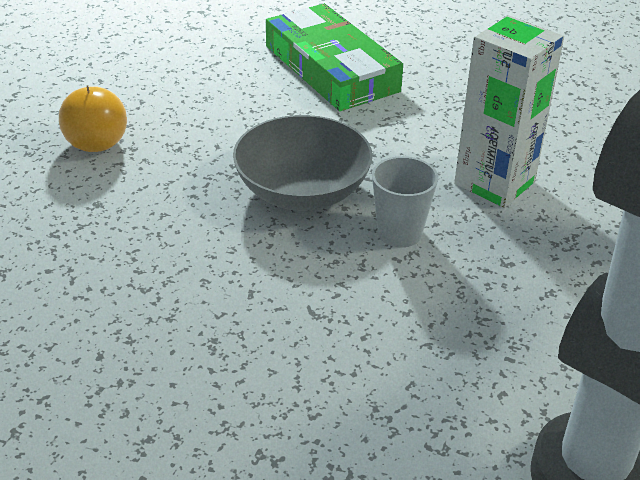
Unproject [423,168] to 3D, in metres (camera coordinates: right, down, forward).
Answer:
(0.114, -0.079, 1.046)

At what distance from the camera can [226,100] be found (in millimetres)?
1283

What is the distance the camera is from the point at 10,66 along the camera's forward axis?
1.343 metres

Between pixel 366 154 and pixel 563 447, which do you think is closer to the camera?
pixel 563 447

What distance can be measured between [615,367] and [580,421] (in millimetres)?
87

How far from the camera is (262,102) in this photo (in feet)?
4.203

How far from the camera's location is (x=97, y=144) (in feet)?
3.786

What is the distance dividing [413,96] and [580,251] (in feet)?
1.174

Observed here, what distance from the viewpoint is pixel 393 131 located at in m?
1.233

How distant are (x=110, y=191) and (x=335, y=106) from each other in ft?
1.075

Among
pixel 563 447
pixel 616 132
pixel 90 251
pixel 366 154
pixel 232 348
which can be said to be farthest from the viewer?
pixel 366 154

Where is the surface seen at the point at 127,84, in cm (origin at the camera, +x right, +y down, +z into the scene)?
(-26.5, -21.4, 131.1)

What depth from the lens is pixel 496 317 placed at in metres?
0.976

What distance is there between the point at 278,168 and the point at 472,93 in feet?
0.829

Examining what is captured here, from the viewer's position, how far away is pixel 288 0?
151.1cm

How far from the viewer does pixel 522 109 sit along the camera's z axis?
1.025m
